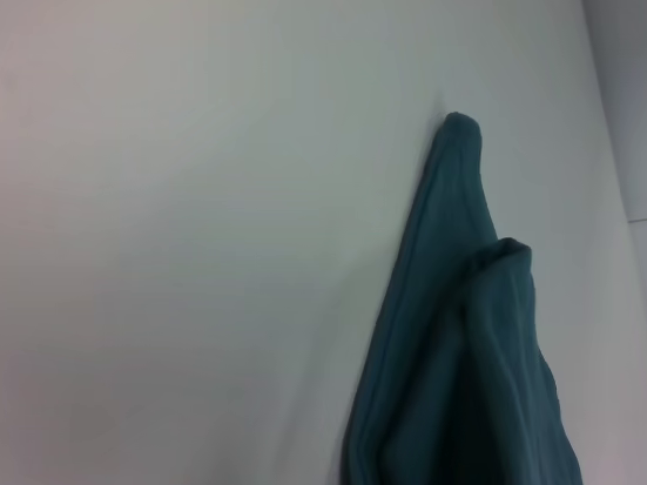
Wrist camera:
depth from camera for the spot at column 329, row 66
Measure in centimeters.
21.7
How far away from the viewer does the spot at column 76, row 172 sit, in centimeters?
12.1
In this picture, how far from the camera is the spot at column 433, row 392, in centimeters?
23.2
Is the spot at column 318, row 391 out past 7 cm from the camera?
yep
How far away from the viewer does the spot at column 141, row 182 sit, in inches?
5.3
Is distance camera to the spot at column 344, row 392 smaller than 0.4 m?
yep
